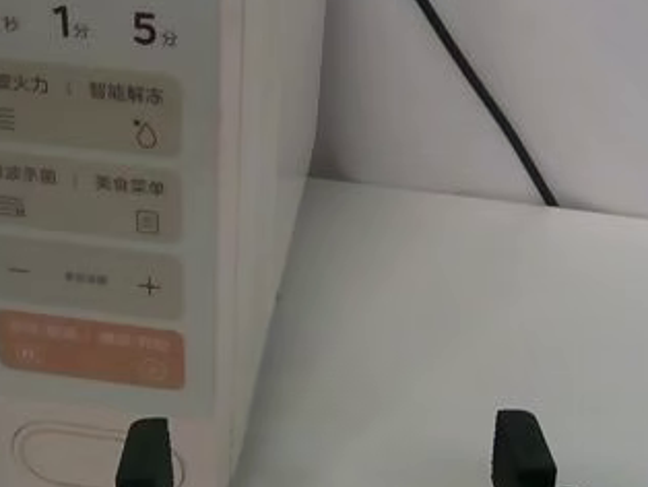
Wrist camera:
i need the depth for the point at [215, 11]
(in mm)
around 187 mm
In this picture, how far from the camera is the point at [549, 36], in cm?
around 47 cm
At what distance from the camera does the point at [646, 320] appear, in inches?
around 17 in
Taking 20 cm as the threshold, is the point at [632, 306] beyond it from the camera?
yes
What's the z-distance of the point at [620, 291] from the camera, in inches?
around 18 in
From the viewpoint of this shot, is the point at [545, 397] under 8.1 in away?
no
